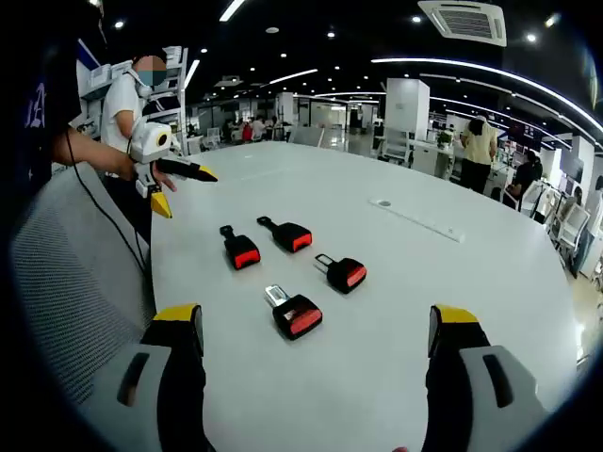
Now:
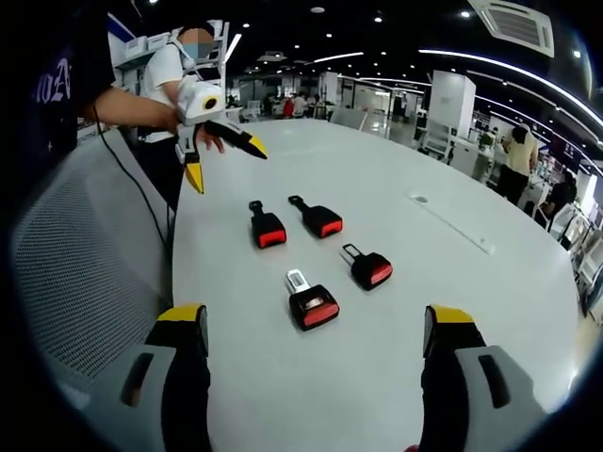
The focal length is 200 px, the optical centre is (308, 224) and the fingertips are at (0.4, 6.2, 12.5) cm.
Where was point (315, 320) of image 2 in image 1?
[301, 328]
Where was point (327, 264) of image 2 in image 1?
[302, 275]
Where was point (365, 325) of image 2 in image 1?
[349, 326]
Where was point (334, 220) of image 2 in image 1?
[303, 234]
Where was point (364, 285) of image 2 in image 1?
[341, 290]
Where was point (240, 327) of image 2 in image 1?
[229, 345]
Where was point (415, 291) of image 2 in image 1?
[392, 288]
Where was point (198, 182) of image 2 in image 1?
[165, 207]
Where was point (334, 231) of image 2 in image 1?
[305, 244]
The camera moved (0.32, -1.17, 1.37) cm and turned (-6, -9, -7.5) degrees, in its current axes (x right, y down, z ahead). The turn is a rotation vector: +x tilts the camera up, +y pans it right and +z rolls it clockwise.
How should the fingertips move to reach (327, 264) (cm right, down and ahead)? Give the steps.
Match in image 1: (302, 275)
Lens distortion: too large to triangulate
Depth by eye ~ 32.1 cm
Right of the camera = (x - centre x) * depth / focal length = (327 - 308) * 32.1 / 200 = 3.0 cm
Down from the camera = (y - centre y) * depth / focal length = (264 - 224) * 32.1 / 200 = 6.4 cm
From the fingertips = (right, down, depth) - fingertips = (3.0, 6.4, 32.1) - (0.4, 6.2, 12.5) = (2.6, 0.2, 19.6) cm
Between the fingers? no
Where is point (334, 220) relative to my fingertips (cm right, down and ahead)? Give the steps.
Match in image 1: (303, 234)
Lens distortion: small
Corrected for the turn = (303, 234) rotated by (6, 9, 7.5) degrees = (335, 214)
Disparity in y = 214 - 220 = -6 px, too small to triangulate
Depth by eye ~ 36.7 cm
Right of the camera = (x - centre x) * depth / focal length = (334 - 308) * 36.7 / 200 = 4.8 cm
Down from the camera = (y - centre y) * depth / focal length = (220 - 224) * 36.7 / 200 = -0.7 cm
From the fingertips = (right, down, depth) - fingertips = (4.8, -0.7, 36.7) - (0.4, 6.2, 12.5) = (4.4, -6.9, 24.2) cm
Between the fingers? no
